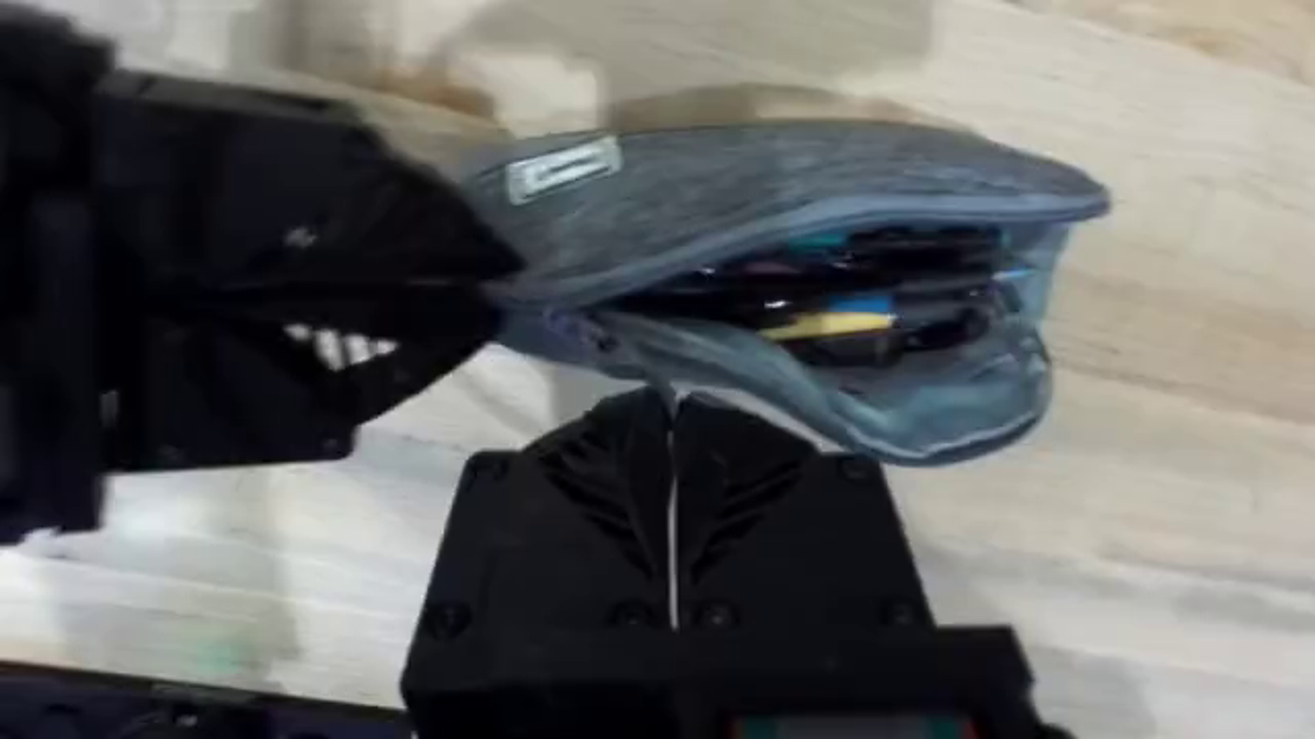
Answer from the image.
1. Find the distance between the bag at <637, 208> and the camera. In centimetres, please.
22.8 centimeters
2. is the bag at <637, 208> thinner than 6 centimeters across
(yes/no)
no
3. What is the real-world size of the bag at <637, 208> at its longest in centimetres?
21.3 centimeters
